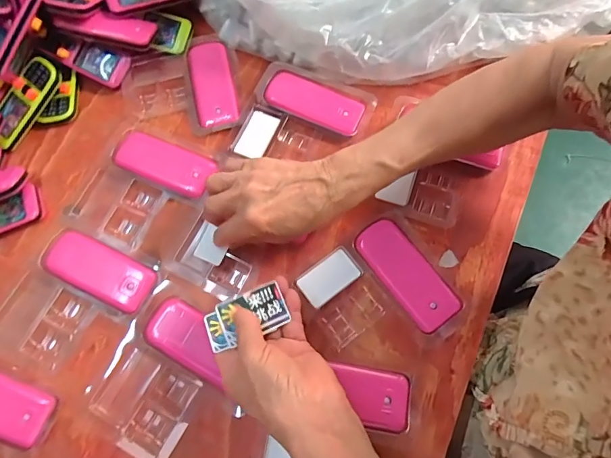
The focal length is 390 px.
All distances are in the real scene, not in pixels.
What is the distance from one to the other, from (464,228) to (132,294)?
321mm

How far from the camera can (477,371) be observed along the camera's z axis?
378 millimetres

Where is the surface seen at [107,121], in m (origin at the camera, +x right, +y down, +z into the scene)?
(-0.227, -0.123, 0.445)

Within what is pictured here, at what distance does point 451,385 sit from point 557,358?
0.324 feet

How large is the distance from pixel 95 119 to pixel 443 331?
433 mm

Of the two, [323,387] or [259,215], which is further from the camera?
[259,215]

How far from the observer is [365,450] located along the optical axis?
23.7 centimetres

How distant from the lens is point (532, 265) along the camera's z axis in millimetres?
467

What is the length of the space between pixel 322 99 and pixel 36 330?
359 mm

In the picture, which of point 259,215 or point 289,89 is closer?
point 259,215

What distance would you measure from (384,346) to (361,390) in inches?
1.78

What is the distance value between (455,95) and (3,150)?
18.29 inches

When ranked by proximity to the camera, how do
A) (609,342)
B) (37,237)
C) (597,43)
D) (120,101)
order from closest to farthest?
(609,342), (597,43), (37,237), (120,101)

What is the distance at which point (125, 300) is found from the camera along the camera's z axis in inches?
14.15

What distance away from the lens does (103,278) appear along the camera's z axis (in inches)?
14.42

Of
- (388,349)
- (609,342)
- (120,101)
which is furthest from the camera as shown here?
(120,101)

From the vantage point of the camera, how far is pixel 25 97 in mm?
422

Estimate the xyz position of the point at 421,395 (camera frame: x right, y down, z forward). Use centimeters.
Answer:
(9.8, 14.0, 32.8)

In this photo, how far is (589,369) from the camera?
0.798 ft

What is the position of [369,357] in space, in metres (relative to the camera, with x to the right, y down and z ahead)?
(0.056, 0.113, 0.343)

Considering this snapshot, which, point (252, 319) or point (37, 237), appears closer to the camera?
point (252, 319)

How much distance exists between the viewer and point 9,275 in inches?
15.00

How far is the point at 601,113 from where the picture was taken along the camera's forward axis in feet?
0.846
